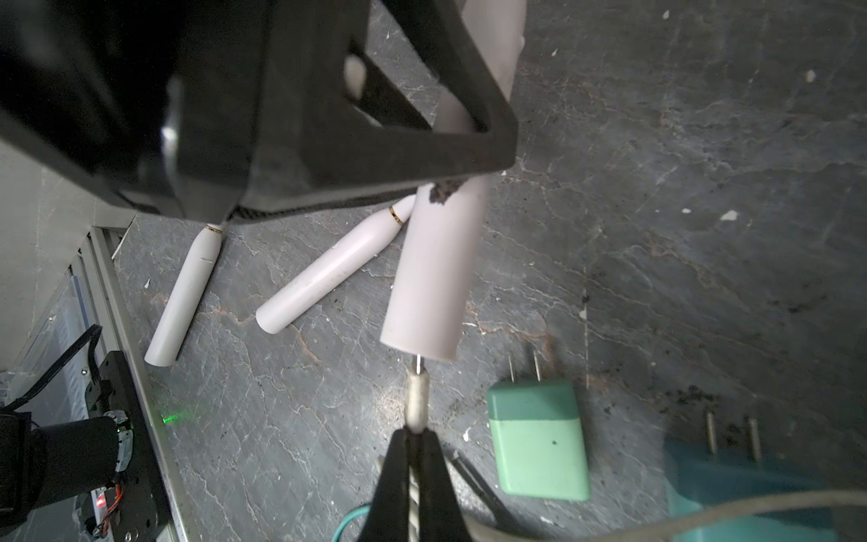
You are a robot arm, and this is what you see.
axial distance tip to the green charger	33 mm
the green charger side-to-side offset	55 mm to the right
